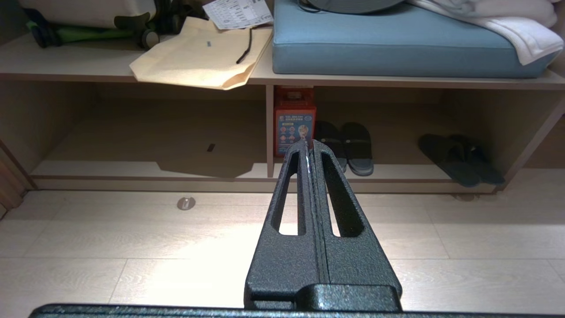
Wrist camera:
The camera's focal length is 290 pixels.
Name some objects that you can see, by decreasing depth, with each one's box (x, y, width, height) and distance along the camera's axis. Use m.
1. dark slipper: [314, 121, 33, 52], 1.080 m
2. dark slipper: [342, 122, 32, 54], 1.045 m
3. dark slipper: [449, 135, 56, 51], 1.013 m
4. dark slipper: [418, 134, 63, 53], 1.002 m
5. red box: [274, 87, 42, 70], 0.916 m
6. beige paper envelope: [130, 17, 142, 73], 0.806 m
7. blue cushion: [273, 0, 282, 78], 0.706 m
8. white towel: [408, 0, 156, 65], 0.694 m

